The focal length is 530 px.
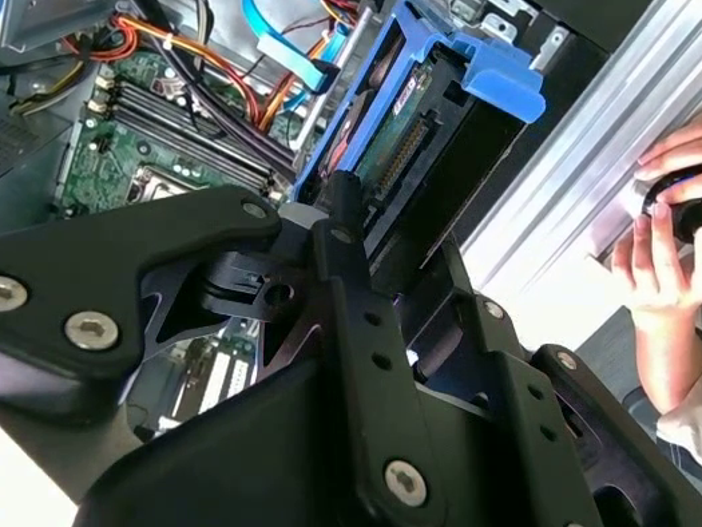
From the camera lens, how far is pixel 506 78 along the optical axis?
116 mm

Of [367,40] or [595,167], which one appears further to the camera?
[595,167]

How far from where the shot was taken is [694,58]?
0.40 m

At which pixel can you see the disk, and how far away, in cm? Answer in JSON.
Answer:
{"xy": [417, 122], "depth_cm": 13.4}

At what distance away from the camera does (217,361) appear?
0.52 meters

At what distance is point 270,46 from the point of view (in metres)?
0.22

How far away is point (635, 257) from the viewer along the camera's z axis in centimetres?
44.5

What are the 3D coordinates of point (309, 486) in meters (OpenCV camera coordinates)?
(-0.005, 0.028, 0.067)

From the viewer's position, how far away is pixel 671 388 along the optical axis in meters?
0.59

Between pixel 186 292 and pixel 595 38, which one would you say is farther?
pixel 595 38

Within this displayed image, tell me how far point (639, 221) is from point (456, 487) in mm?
445

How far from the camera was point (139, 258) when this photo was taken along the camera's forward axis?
0.272 feet

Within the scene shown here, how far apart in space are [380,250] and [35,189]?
372mm

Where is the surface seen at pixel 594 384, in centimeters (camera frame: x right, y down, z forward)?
(5.2, 2.6, 11.3)

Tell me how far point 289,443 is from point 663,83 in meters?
0.46

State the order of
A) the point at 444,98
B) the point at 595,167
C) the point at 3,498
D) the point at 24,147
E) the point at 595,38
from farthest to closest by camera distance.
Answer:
the point at 595,167 → the point at 24,147 → the point at 595,38 → the point at 444,98 → the point at 3,498

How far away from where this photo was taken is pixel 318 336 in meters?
0.09

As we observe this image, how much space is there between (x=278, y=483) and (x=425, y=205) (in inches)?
3.51
